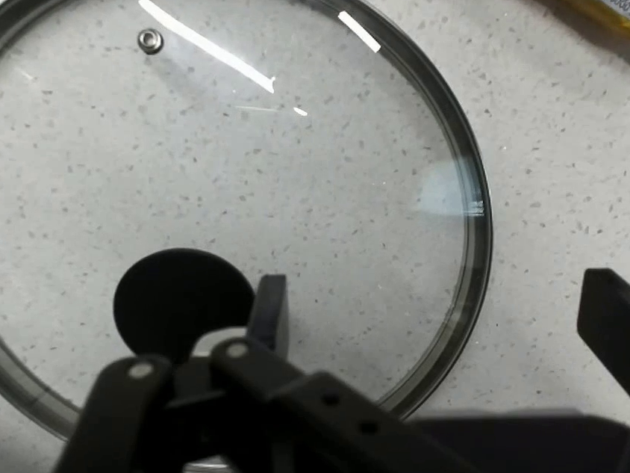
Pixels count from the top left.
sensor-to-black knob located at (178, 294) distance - 21.7 cm
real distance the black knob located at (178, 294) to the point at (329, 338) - 11.1 cm
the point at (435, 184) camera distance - 26.9 cm
